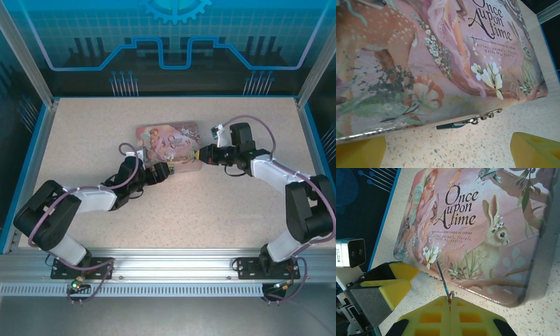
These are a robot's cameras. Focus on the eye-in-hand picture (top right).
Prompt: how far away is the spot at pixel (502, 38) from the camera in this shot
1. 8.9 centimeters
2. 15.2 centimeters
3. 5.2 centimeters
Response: 2. 15.2 centimeters

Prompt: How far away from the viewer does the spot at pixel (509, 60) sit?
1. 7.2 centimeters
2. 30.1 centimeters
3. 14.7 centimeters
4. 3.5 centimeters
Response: 3. 14.7 centimeters

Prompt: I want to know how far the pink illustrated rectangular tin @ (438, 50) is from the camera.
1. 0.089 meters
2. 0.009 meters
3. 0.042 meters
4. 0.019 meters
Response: 1. 0.089 meters

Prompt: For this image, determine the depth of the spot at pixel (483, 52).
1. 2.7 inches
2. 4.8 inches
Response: 2. 4.8 inches

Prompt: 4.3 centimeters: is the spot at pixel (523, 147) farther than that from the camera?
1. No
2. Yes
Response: 2. Yes

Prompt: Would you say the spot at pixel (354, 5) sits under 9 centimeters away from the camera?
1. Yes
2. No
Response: 1. Yes

